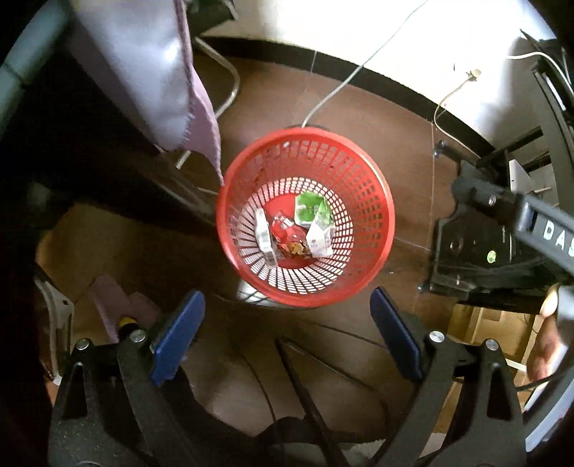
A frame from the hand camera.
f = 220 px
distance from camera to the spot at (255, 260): 0.292 meters.
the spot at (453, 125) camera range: 0.738 meters.
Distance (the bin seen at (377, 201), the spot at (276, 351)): 0.592 meters.
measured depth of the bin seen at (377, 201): 0.272 meters.
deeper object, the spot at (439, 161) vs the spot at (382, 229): The spot at (439, 161).
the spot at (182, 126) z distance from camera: 0.113 meters.
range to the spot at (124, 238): 0.645 meters.
